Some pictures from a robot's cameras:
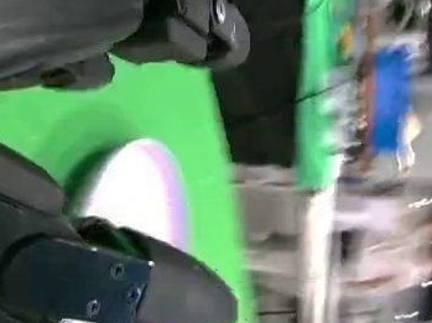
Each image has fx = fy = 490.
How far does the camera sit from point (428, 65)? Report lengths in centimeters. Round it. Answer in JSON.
{"answer_cm": 231}
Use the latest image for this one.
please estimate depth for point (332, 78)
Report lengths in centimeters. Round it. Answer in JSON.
{"answer_cm": 105}
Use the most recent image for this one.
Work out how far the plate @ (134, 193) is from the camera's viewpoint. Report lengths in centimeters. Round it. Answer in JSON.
{"answer_cm": 37}
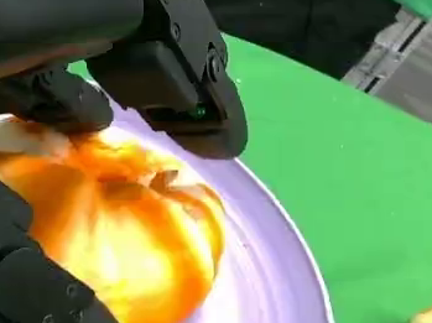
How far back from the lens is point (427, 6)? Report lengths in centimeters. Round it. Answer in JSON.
{"answer_cm": 90}
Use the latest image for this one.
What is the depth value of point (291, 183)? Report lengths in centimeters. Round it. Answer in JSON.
{"answer_cm": 32}
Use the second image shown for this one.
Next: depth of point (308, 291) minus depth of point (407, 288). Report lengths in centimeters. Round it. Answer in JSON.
{"answer_cm": -8}
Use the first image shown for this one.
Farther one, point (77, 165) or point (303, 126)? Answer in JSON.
{"answer": "point (303, 126)"}
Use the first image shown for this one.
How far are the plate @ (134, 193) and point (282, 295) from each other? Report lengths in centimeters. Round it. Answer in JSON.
{"answer_cm": 361}
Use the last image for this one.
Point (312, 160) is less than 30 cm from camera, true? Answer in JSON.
{"answer": false}
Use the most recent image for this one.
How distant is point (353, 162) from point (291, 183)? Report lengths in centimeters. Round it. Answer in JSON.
{"answer_cm": 9}
